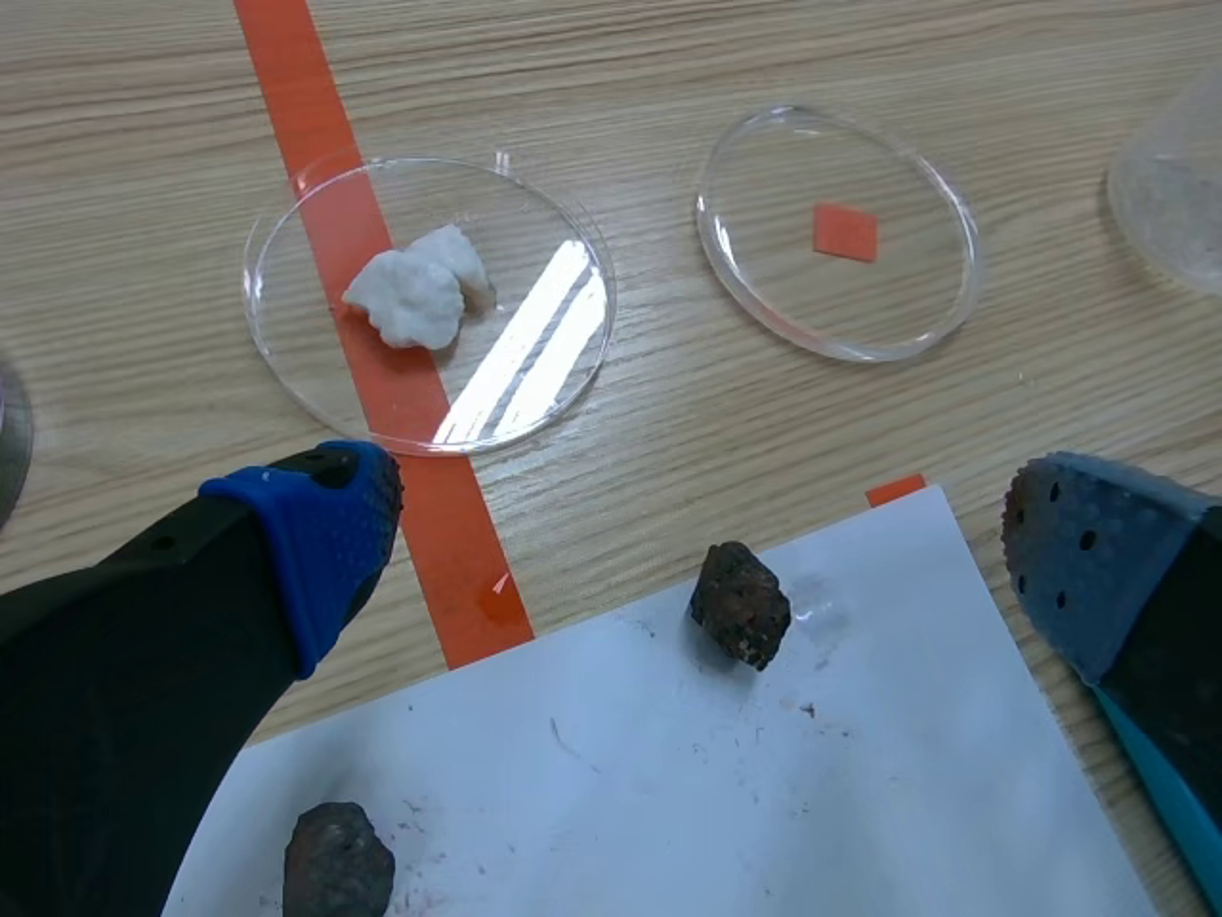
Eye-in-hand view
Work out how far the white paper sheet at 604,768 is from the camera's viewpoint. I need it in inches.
Depth: 6.4in.

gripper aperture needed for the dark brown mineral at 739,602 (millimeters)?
It's about 24mm across.

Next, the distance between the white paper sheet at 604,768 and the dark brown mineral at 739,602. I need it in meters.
Roughly 0.046m.

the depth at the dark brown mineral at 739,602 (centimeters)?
It's 16.6cm away.

